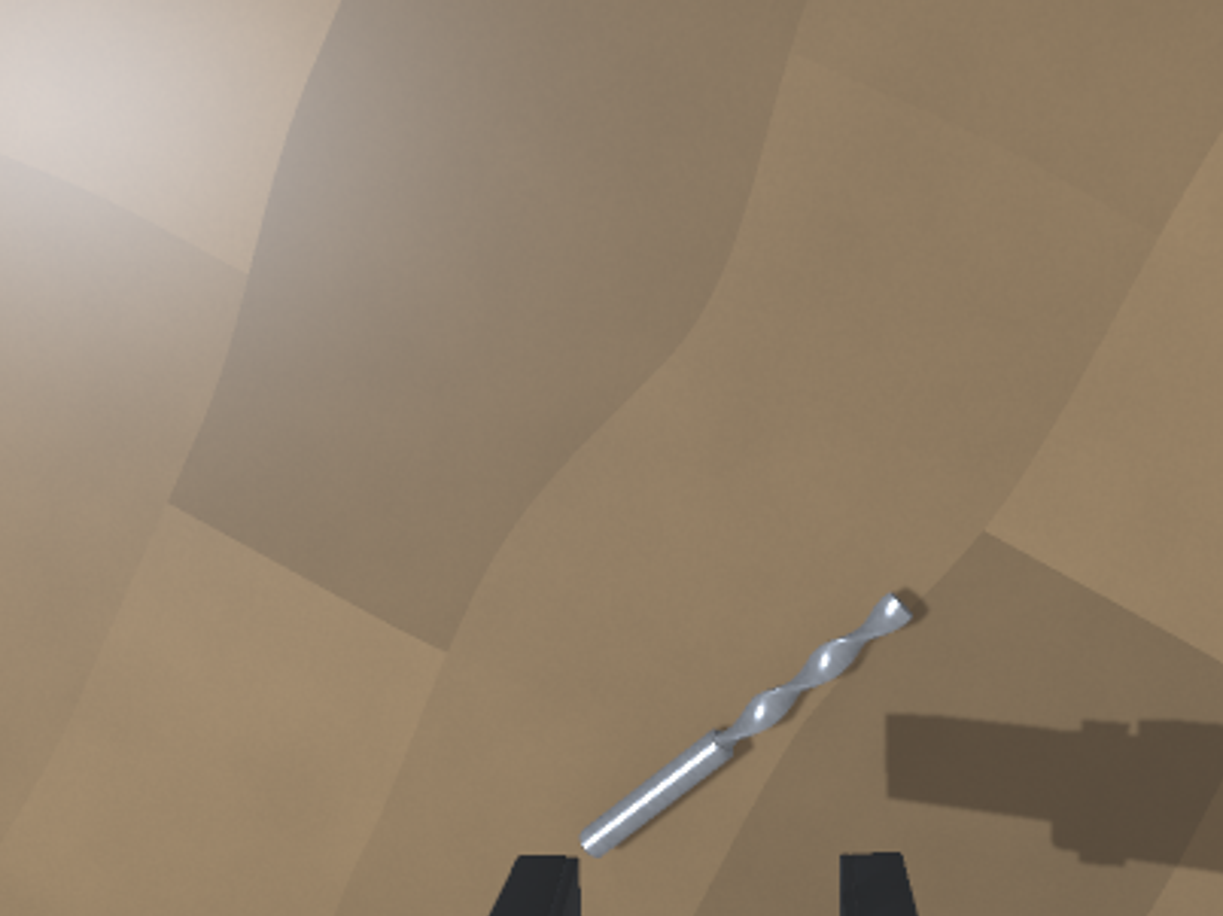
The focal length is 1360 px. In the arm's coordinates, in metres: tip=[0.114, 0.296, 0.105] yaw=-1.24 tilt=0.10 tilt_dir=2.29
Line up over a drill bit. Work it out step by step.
Drill bit: at (746, 725)
Spot straight below the gripper: (755, 727)
Error right in the image ≈ -0.001 m
Error up in the image ≈ -0.001 m
Image right, in the arm's axes = (cos(yaw), sin(yaw)) = (cos(-1.24), sin(-1.24)) = (0.325, -0.946)
Image up, in the arm's axes = (-sin(yaw), cos(yaw)) = (0.946, 0.325)
Move = error right × image right + error up × image up = -0.001 × (0.325, -0.946) + (-0.001) × (0.946, 0.325) = (-0.001, 0.001) m
New position = tip + move = (0.114, 0.296) + (-0.001, 0.001) = (0.113, 0.297) m
Length of the move = √((-0.001)² + 0.001²) = 0.001 m
Already lined up (within 0.02 m)? 0.001 < 0.02, so yes
